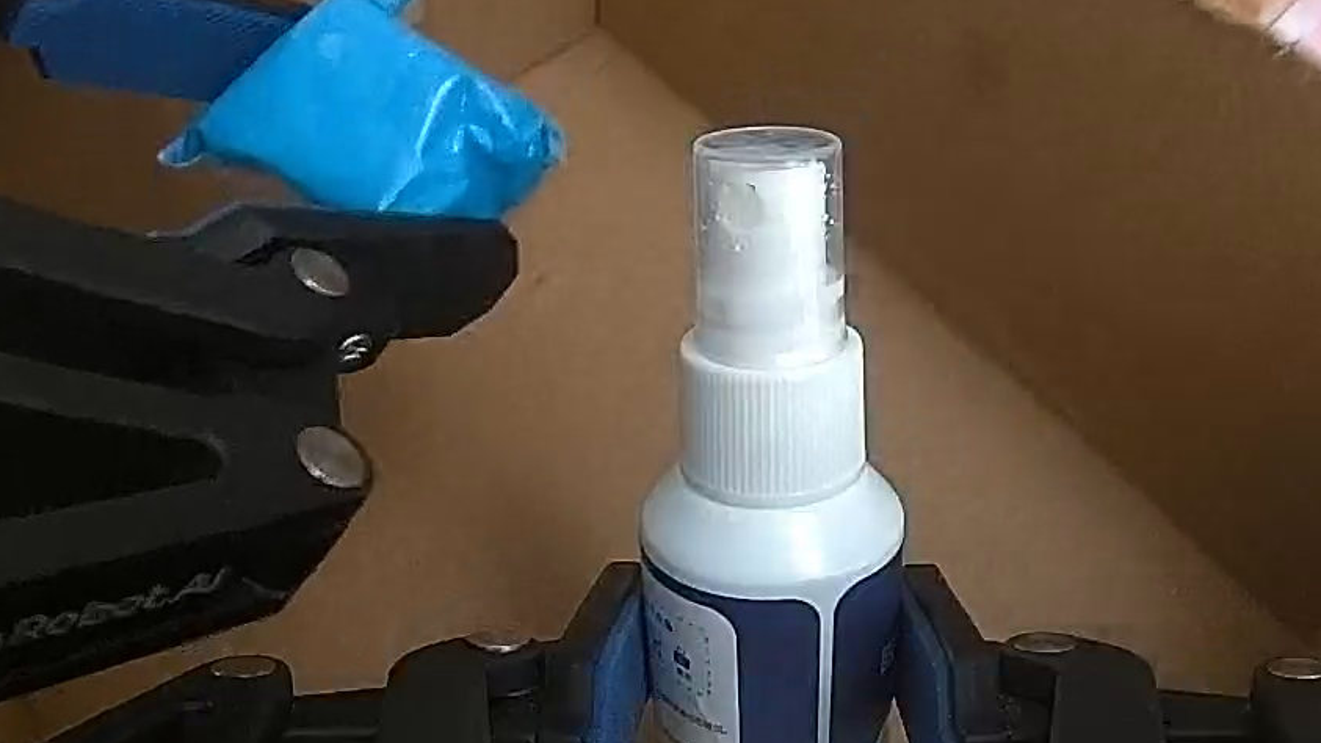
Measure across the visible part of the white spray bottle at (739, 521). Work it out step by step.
Physical size: about 2.8 cm
Edge pixels: (641, 521), (903, 521)
Size in pixels = 903 - 641 = 262 px
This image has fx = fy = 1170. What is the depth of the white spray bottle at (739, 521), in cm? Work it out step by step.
Depth = focal length * physical size / size in pixels = 1170 * 2.8 / 262 = 12.5 cm
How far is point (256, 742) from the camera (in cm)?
7.6
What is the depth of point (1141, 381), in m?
0.217
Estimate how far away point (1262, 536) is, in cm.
21.4
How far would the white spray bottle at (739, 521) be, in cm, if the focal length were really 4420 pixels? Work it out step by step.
Depth = focal length * physical size / size in pixels = 4420 * 2.8 / 262 = 47.2 cm
